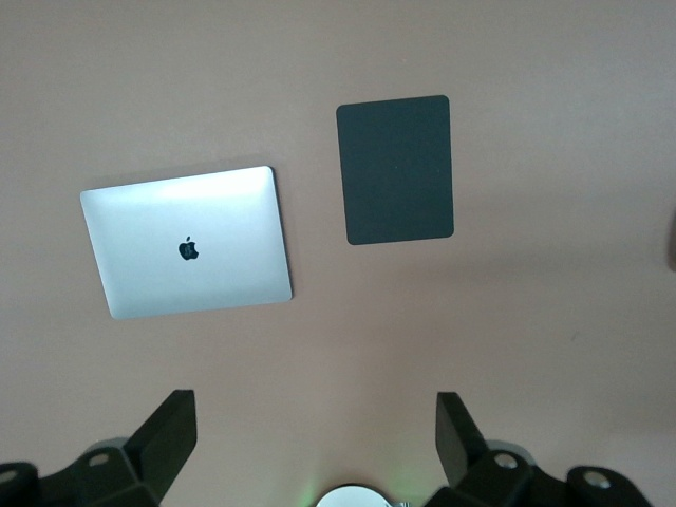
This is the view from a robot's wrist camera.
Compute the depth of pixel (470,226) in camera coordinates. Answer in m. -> 0.628 m
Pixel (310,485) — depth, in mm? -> 738 mm
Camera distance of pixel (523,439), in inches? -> 27.8 in
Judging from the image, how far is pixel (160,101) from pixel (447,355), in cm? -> 59.7 cm
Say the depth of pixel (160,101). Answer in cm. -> 60.1 cm
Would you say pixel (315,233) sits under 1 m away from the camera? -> yes
